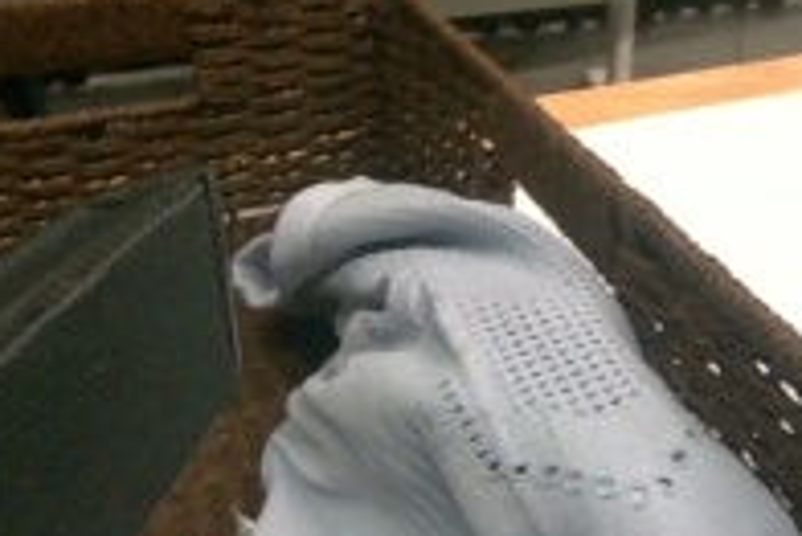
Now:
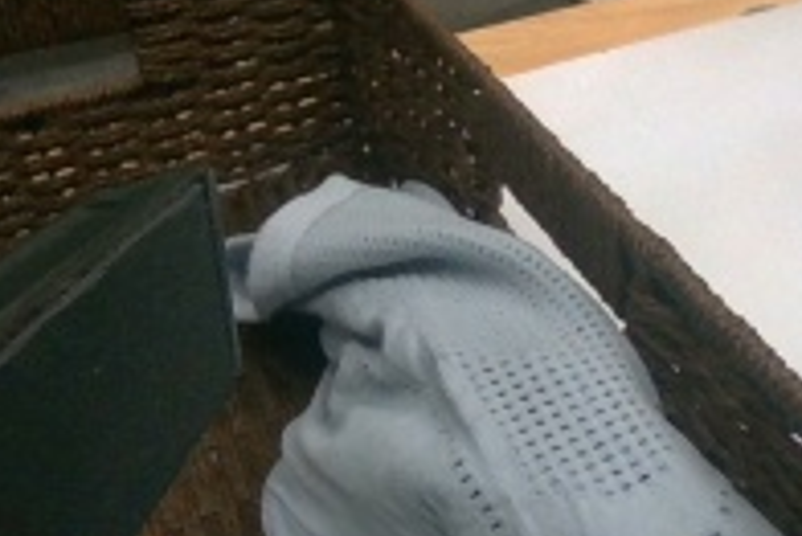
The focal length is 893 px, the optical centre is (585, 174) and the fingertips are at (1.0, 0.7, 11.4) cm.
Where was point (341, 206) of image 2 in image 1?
[361, 190]
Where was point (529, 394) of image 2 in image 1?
[516, 330]
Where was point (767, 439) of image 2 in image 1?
[734, 371]
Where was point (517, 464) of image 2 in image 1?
[499, 386]
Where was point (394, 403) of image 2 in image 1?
[392, 347]
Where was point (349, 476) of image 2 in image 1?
[344, 409]
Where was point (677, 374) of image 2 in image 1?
[659, 333]
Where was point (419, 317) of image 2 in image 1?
[422, 272]
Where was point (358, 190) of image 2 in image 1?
[379, 183]
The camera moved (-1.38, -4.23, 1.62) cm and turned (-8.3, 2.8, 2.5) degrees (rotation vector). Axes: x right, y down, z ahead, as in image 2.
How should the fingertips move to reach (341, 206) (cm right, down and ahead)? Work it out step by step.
Same point in image 1: (361, 190)
Lens distortion: small
Without the rotation = (361, 190) rotated by (8.3, -2.8, -2.5) degrees = (310, 70)
Parallax in y = 70 - 206 = -136 px
Pixels from centre = 70 - 174 = -104 px
Depth = (focal length * move down - pixels from centre * move ahead) / parallax = (893 * (-4.23) - (-104) * 1.62) / (-136) = (-3777.39 - (-168.48)) / (-136) = -3608.91 / (-136) = 26.5 cm
Right of the camera = (x - centre x) * depth / focal length = (341 - 585) * 26.5 / 893 = -7.2 cm
Down from the camera = (y - centre y) * depth / focal length = (206 - 174) * 26.5 / 893 = 0.9 cm
Offset = (right, down, depth) - fingertips = (-7.2, 0.9, 26.5) - (1.0, 0.7, 11.4) = (-8.2, 0.2, 15.1) cm
Between the fingers? no
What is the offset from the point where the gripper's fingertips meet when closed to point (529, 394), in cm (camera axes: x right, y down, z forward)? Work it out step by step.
Same point in image 1: (516, 330)
Lens distortion: small
Without the rotation = (516, 330) rotated by (8.3, -2.8, -2.5) degrees = (477, 203)
Parallax in y = 203 - 394 = -191 px
Pixels from centre = 203 - 174 = 29 px
Depth = (focal length * move down - pixels from centre * move ahead) / parallax = (893 * (-4.23) - 29 * 1.62) / (-191) = (-3777.39 - 46.98) / (-191) = -3824.37 / (-191) = 20.0 cm
Right of the camera = (x - centre x) * depth / focal length = (529 - 585) * 20.0 / 893 = -1.3 cm
Down from the camera = (y - centre y) * depth / focal length = (394 - 174) * 20.0 / 893 = 4.9 cm
Offset = (right, down, depth) - fingertips = (-1.3, 4.9, 20.0) - (1.0, 0.7, 11.4) = (-2.3, 4.2, 8.6) cm
Between the fingers? no
